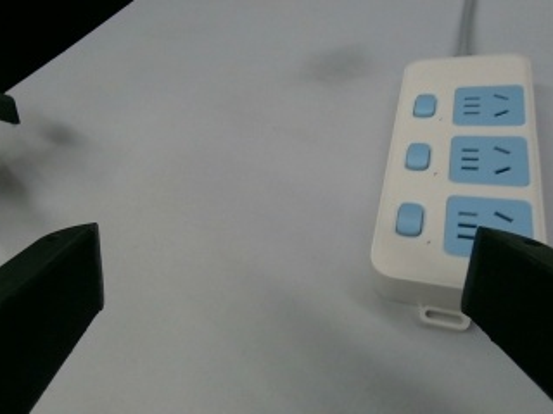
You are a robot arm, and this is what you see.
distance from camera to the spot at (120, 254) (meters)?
Approximately 0.261 m.

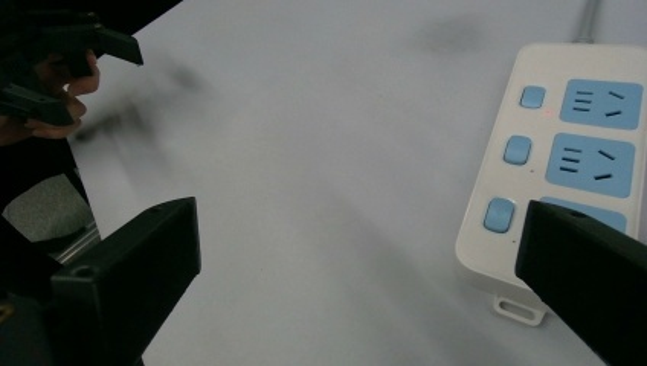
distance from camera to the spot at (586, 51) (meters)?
Approximately 0.201 m.

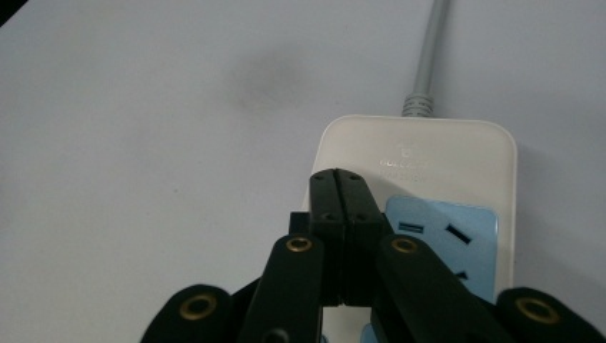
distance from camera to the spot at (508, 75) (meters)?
Approximately 0.140 m.

